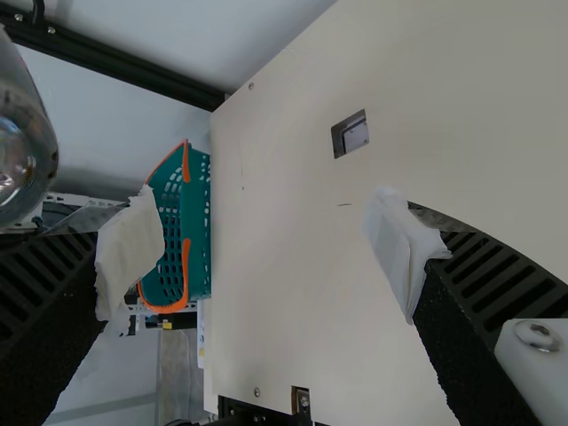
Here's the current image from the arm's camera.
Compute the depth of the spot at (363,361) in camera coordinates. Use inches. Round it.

17 inches

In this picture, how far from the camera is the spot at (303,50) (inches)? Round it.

23 inches

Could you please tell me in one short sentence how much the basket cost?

I'm sorry, but I can't tell its price from the photo.

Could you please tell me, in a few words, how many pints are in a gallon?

Eight pints

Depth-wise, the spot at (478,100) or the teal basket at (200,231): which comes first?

The spot at (478,100)

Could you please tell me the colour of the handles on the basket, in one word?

Orange

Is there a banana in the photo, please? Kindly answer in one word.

No

